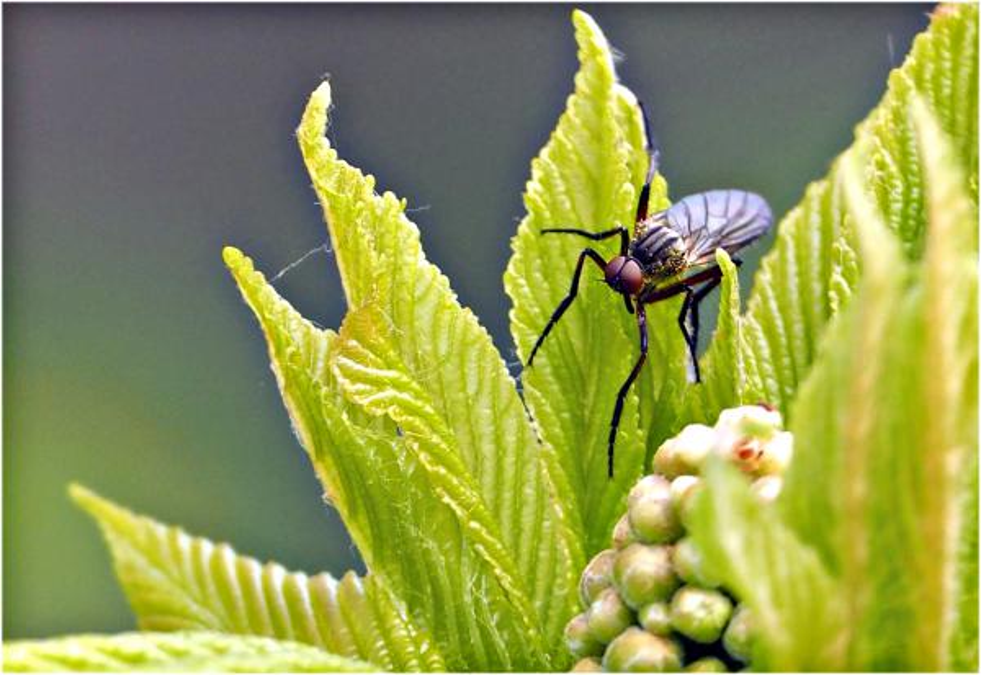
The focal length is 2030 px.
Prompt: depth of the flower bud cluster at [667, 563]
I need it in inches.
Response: 2.6 in

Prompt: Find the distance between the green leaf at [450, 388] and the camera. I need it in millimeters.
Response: 75 mm

